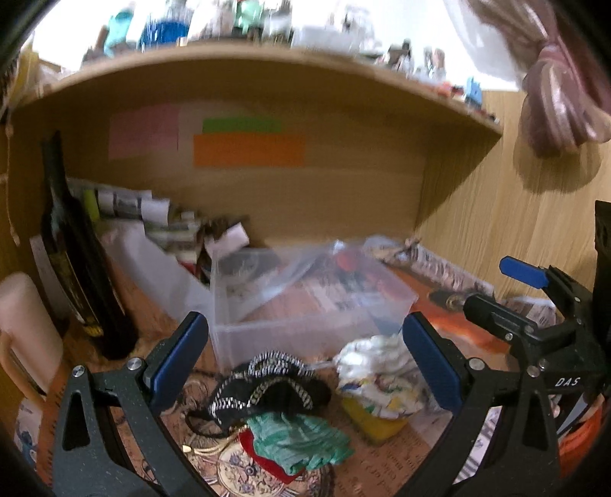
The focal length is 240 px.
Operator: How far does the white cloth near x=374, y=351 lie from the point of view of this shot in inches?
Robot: 9.3 inches
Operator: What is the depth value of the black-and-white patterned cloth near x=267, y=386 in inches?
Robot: 6.4 inches
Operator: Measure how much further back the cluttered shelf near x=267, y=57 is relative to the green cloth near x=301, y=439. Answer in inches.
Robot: 1.0 inches
